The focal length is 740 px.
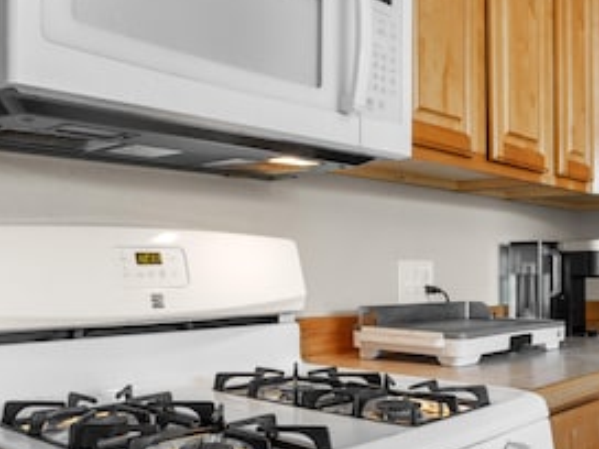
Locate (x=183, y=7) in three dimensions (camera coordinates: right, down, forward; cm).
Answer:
(-16, -31, 109)

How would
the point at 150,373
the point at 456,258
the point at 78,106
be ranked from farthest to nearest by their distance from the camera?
the point at 456,258, the point at 150,373, the point at 78,106

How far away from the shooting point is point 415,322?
1.85m

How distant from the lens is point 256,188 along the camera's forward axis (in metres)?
1.68

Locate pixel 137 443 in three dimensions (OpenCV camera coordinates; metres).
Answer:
(-0.18, 0.24, 0.81)

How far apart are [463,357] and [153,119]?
874mm

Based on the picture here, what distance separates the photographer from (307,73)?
4.15ft

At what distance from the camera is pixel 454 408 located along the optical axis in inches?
43.3

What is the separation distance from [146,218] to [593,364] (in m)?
1.02

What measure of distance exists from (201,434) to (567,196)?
1948 mm

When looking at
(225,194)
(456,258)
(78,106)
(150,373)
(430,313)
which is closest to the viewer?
(78,106)

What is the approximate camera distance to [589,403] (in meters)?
1.43

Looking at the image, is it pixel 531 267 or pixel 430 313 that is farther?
pixel 531 267

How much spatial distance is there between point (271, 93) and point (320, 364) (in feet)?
2.13

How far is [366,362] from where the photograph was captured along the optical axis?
1655 mm

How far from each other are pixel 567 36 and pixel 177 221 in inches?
52.7

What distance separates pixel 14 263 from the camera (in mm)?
1156

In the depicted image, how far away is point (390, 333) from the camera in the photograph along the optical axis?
166cm

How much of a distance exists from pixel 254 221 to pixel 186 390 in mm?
481

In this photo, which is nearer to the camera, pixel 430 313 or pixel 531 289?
pixel 430 313

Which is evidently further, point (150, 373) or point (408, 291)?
point (408, 291)

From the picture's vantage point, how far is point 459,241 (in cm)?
228

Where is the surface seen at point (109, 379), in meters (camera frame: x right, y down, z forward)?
(-0.32, 0.27, 1.25)
